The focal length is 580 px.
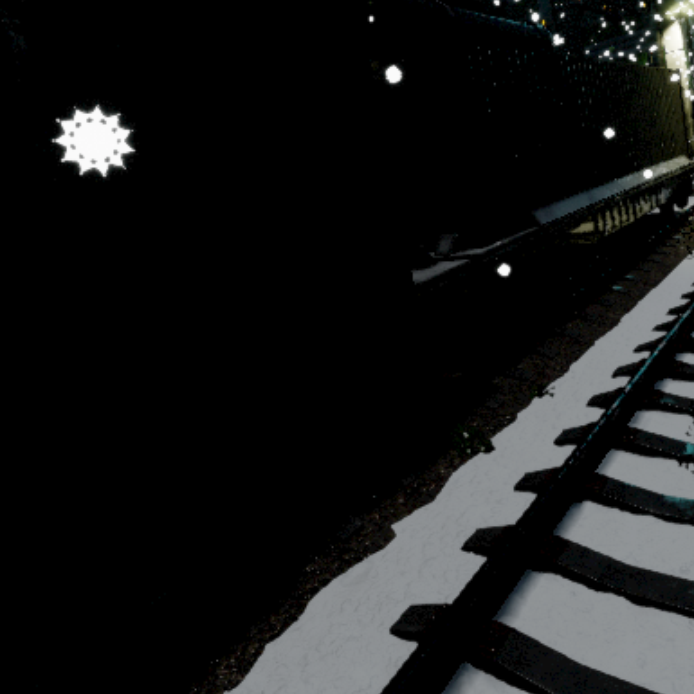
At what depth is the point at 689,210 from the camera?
14749 millimetres

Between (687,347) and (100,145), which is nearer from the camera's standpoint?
(100,145)

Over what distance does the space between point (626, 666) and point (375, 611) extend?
1.48 m

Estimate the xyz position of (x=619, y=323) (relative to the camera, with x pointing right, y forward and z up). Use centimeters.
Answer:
(399, 801, 36)

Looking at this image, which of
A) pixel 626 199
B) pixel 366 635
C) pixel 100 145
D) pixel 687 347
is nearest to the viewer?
pixel 100 145

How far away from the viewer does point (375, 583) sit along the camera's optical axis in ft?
13.6

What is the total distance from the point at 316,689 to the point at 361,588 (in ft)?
2.70

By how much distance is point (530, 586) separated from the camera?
3535mm

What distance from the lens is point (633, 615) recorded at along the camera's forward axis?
318 cm

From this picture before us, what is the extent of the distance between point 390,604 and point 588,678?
4.28 feet

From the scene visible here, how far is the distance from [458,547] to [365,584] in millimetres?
672

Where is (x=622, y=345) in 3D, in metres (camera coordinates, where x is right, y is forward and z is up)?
(3.50, 6.99, 0.04)

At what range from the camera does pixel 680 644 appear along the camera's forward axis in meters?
2.92

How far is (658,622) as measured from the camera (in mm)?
3059

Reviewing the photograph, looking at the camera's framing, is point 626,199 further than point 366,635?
Yes

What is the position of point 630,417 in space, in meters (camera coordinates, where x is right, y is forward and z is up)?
(2.47, 4.88, -0.59)

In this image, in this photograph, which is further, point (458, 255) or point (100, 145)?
point (458, 255)

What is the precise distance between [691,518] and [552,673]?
4.81 feet

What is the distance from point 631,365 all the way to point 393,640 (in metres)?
4.00

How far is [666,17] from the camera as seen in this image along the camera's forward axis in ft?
104

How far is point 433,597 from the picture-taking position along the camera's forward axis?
3.75 m

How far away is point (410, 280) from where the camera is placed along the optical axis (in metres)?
5.38

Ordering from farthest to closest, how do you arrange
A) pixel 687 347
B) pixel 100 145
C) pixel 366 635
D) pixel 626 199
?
pixel 626 199 → pixel 687 347 → pixel 366 635 → pixel 100 145
